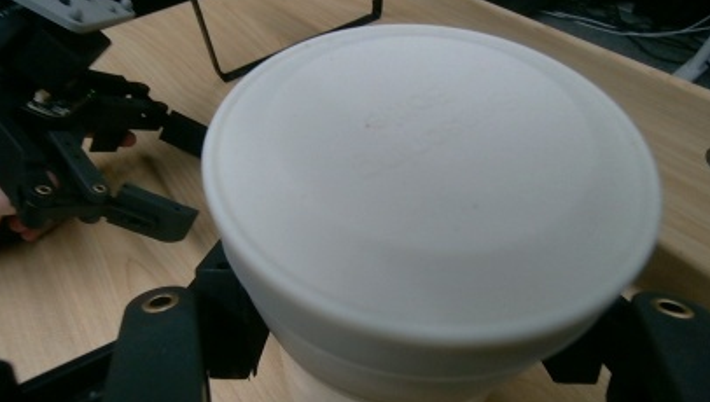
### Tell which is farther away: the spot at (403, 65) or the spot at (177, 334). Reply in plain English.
The spot at (403, 65), I'd say.

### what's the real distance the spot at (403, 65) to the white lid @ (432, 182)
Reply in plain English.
~35 mm

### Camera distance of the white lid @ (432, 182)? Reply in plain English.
70 mm from the camera.

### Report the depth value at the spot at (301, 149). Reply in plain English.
It's roughly 74 mm from the lens.

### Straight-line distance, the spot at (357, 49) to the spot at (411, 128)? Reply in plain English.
I get 29 mm.

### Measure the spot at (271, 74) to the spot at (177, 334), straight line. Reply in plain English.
~58 mm

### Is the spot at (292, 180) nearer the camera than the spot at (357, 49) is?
yes

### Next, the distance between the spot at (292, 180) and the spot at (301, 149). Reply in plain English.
I get 8 mm.

